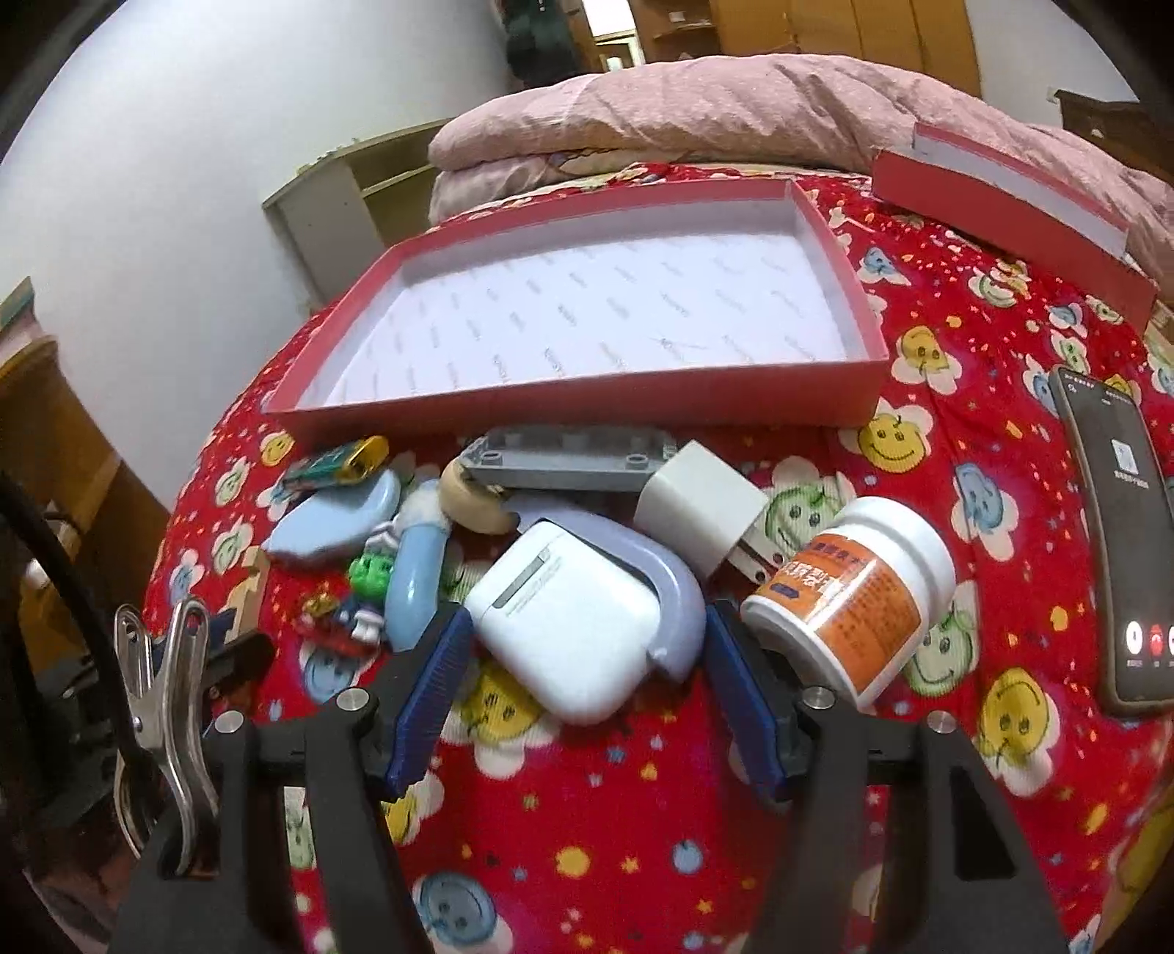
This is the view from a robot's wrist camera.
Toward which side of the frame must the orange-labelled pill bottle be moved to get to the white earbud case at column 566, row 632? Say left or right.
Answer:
Left
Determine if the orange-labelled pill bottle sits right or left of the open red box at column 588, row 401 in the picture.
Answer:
Right
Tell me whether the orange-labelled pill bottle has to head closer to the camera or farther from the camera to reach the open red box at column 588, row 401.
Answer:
Farther
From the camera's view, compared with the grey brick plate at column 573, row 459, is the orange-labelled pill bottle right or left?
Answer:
Right
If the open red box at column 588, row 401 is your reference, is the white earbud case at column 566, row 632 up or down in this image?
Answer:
Down
